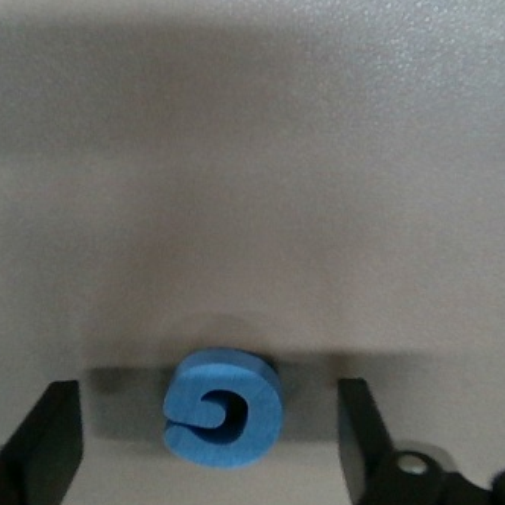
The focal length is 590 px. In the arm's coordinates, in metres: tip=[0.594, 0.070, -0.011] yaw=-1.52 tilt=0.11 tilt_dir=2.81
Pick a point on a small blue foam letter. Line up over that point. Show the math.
Small blue foam letter: at (222, 406)
Going straight down, the gripper lands at: (208, 402)
Offset right in the image ≈ 0.006 m
Offset up in the image ≈ 0.010 m
Image right, in the arm's axes = (cos(yaw), sin(yaw)) = (cos(-1.52), sin(-1.52)) = (0.051, -0.999)
Image up, in the arm's axes = (-sin(yaw), cos(yaw)) = (0.999, 0.051)
Move = offset right × image right + offset up × image up = 0.006 × (0.051, -0.999) + 0.010 × (0.999, 0.051) = (0.010, -0.005) m
Target = tip + move = (0.594, 0.070) + (0.010, -0.005) = (0.604, 0.065) m
Distance to move = √(0.010² + (-0.005)²) = 0.011 m
Lined up before the move (within 0.02 m)? 0.011 < 0.02, so yes
